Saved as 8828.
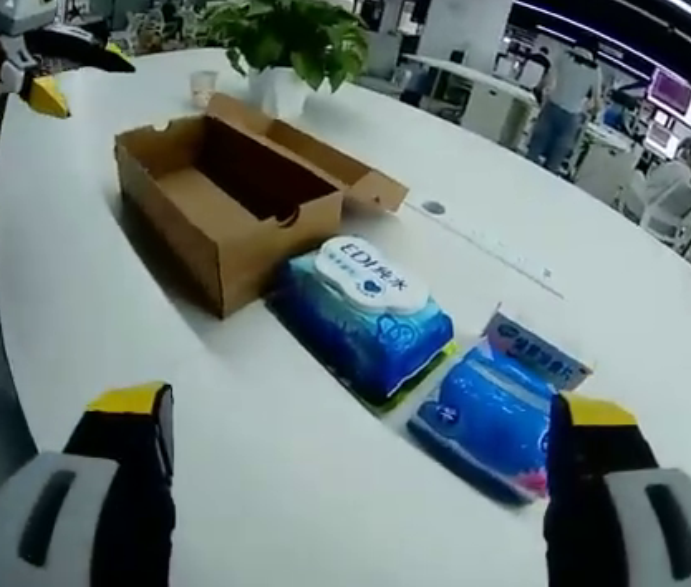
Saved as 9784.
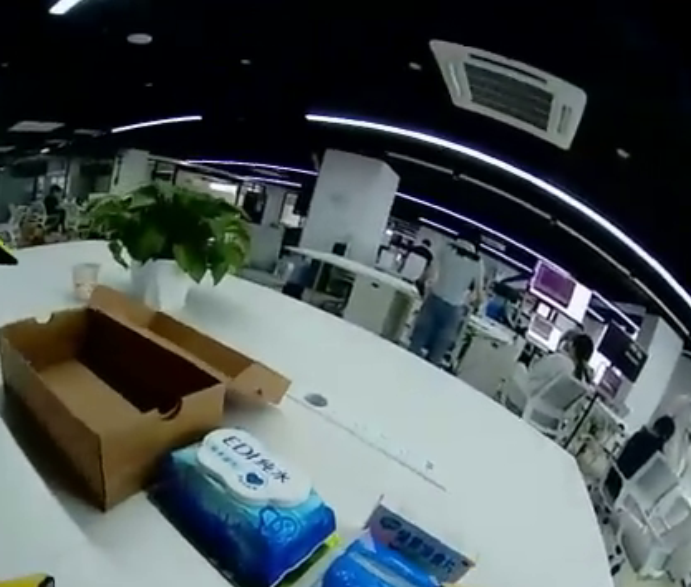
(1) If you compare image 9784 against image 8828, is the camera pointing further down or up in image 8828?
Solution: down
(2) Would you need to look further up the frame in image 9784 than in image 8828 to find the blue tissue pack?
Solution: no
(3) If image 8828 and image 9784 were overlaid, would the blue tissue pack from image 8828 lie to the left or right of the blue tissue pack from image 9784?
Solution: right
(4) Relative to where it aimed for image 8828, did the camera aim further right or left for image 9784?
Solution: right
